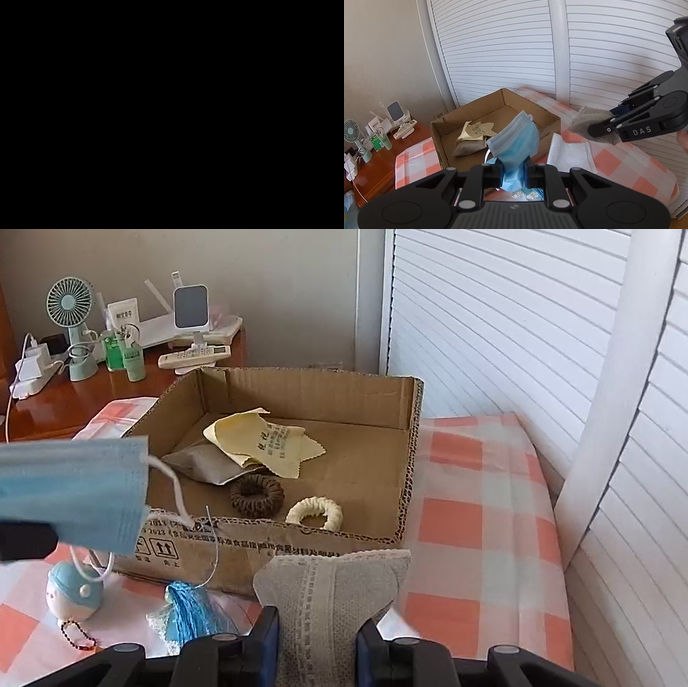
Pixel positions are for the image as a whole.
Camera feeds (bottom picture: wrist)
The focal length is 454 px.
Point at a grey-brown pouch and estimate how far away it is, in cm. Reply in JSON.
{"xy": [204, 465], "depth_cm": 39.0}
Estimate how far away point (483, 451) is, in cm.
45.7
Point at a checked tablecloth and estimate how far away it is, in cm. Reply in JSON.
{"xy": [459, 523], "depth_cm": 38.2}
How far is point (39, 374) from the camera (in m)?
0.749
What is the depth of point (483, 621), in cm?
30.6
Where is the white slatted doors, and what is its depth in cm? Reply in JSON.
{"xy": [515, 280], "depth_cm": 46.4}
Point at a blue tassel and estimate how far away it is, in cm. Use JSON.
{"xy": [192, 615], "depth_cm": 27.9}
